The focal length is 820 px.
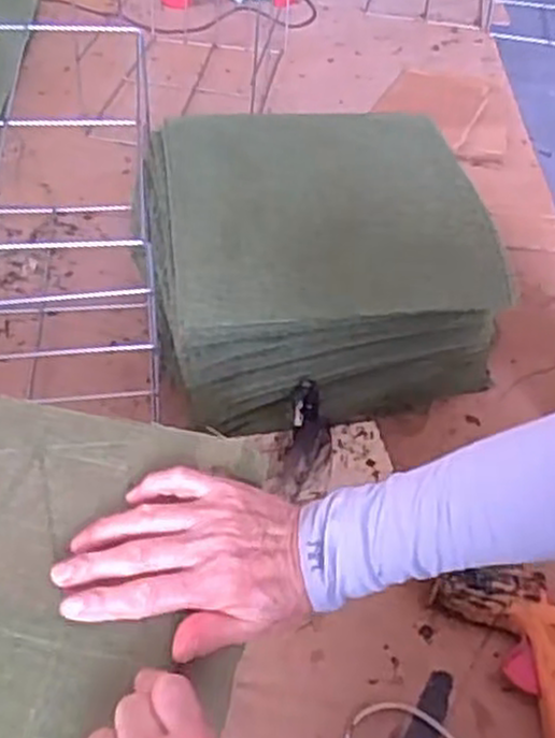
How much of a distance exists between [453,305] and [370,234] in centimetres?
11.5

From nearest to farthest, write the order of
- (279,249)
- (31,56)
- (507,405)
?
(279,249) < (507,405) < (31,56)

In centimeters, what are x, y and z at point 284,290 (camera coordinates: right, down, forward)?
(0.7, -7.6, 77.3)

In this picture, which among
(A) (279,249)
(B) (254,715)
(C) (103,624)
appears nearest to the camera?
(C) (103,624)

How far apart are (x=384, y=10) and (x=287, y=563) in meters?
1.555

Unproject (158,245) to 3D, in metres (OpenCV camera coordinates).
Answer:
(-0.127, -0.135, 0.878)

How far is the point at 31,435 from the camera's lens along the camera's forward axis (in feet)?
1.763

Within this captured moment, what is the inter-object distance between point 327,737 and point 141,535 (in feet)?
1.019

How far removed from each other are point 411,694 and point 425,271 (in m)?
0.375

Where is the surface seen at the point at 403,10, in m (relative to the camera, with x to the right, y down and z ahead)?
(0.281, -0.802, 1.733)

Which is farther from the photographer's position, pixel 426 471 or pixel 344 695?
pixel 344 695

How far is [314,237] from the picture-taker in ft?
2.690

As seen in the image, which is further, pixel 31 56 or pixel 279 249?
pixel 31 56

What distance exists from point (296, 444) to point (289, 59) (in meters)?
0.969

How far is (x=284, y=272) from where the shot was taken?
784 millimetres

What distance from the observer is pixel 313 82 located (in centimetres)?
147.9

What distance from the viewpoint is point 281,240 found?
813 millimetres

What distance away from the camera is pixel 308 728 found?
2.271ft

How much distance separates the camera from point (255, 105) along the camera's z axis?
1427 mm

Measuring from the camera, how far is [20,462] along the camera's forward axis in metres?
0.527

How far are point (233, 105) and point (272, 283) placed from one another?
737mm

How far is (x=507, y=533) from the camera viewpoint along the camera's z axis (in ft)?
1.437

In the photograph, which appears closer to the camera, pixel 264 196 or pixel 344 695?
pixel 344 695
